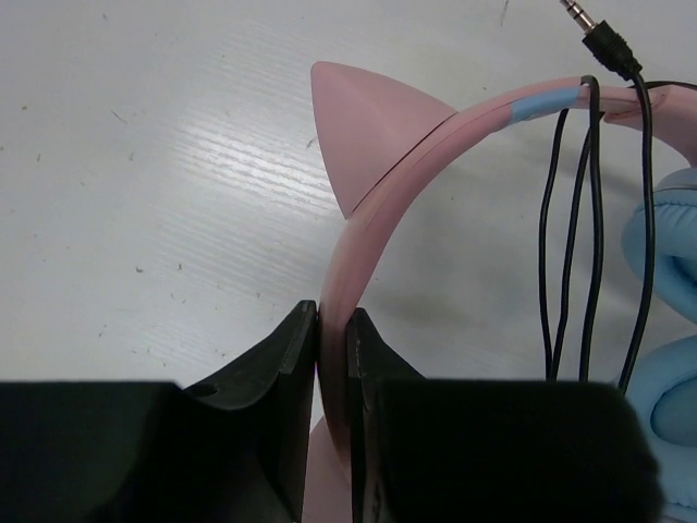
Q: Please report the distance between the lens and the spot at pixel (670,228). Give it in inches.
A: 6.0 in
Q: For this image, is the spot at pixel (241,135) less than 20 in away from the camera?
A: yes
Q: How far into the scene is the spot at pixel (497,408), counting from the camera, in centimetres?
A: 3.3 cm
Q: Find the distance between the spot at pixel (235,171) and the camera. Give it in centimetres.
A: 25.4 cm
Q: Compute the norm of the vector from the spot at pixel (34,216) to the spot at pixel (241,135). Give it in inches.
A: 5.4 in
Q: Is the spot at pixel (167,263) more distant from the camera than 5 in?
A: yes
